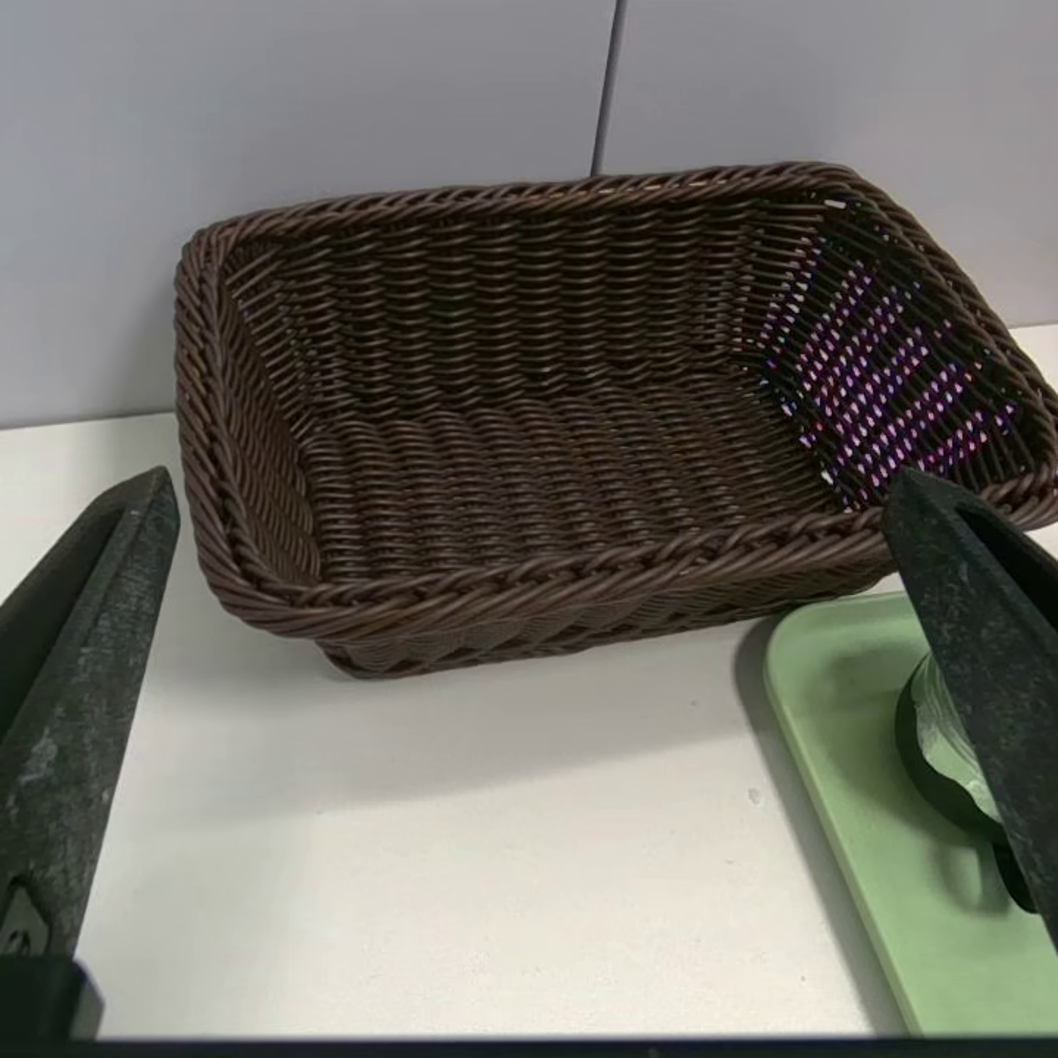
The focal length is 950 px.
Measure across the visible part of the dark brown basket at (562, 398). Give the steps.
Physical span ≈ 29.9 cm
Edges: (184, 461), (1018, 349)
Apparent span = √((1018 - 184)² + (461 - 349)²) = 841 px
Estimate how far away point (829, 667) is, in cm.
36.8
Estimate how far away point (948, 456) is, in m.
0.364
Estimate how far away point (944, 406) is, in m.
0.368
